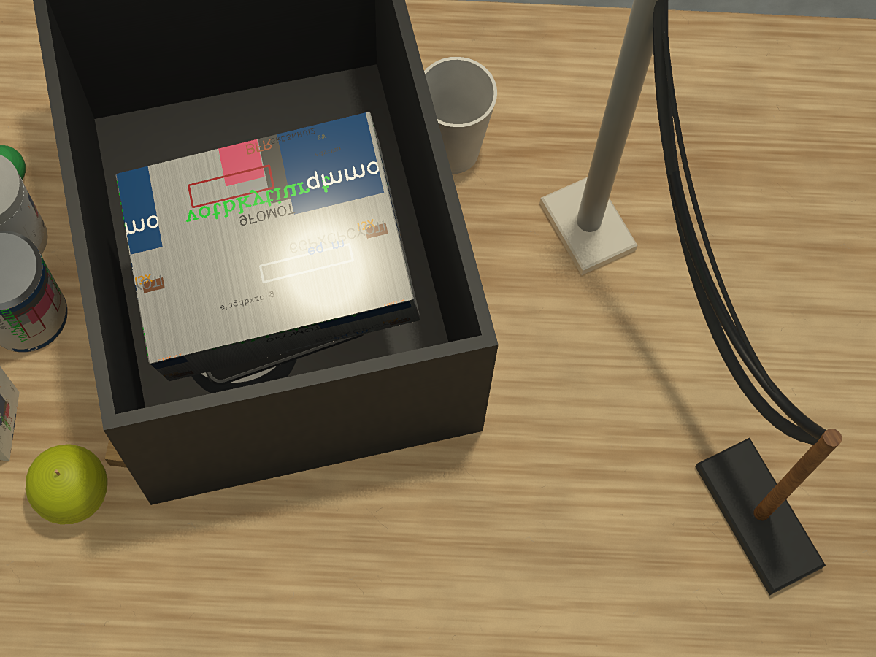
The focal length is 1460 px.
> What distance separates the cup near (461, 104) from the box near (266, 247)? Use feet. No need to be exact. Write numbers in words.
one foot
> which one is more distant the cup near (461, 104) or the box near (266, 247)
the cup
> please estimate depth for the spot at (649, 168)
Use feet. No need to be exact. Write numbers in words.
five feet
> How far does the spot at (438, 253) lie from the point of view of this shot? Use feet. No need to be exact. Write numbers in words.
four feet
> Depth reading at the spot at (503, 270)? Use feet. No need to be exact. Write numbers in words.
four feet
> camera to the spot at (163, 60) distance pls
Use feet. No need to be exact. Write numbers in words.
four feet
